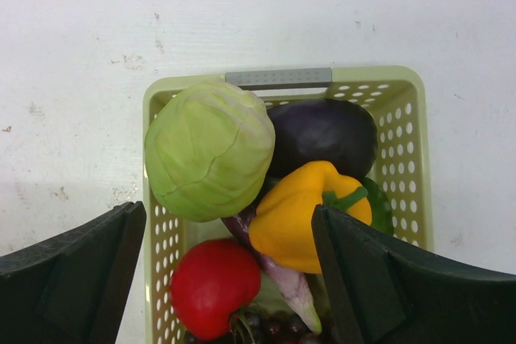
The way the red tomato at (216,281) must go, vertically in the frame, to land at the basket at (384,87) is up.
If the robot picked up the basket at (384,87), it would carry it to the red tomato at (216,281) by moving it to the left in the frame.
